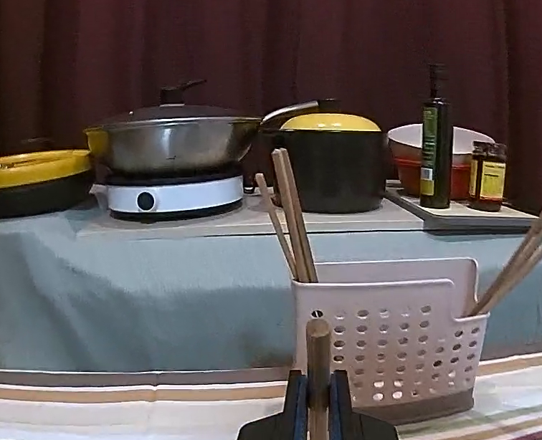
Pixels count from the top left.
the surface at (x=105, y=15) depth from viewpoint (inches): 39.6
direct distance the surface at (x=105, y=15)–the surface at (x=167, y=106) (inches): 19.2
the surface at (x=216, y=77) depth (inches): 43.2
